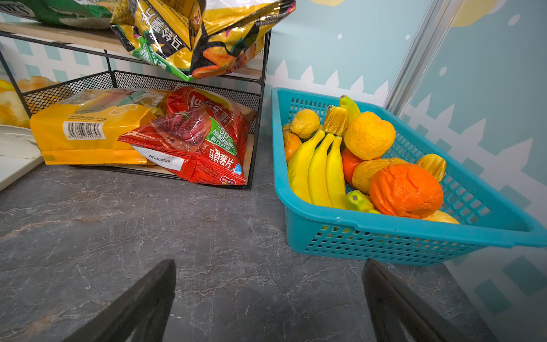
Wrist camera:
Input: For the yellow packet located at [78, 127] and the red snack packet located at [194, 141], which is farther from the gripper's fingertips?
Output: The yellow packet.
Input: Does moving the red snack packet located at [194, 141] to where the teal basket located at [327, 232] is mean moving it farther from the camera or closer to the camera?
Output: Closer.
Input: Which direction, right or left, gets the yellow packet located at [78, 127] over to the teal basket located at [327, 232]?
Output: Right.
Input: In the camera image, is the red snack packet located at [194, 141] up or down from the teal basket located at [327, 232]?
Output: Up.
